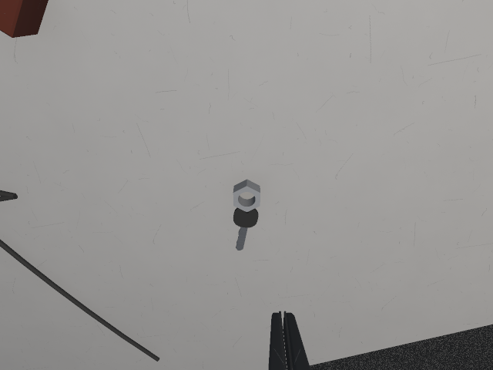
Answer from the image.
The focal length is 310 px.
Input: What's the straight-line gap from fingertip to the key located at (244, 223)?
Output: Roughly 221 millimeters
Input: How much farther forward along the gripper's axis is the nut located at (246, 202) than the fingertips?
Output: Roughly 193 millimeters
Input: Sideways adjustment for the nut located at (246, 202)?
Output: Left 14 millimeters
